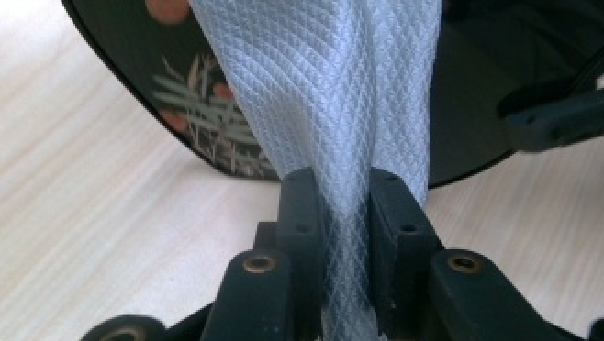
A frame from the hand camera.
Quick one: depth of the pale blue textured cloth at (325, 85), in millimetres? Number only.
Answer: 87
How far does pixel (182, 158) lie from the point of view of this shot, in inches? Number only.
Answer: 9.3
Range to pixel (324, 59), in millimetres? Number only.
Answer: 87
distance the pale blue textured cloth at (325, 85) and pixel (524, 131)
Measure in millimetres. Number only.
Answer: 116
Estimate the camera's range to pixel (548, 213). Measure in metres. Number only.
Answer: 0.247
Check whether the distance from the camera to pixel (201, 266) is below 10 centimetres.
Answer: nope
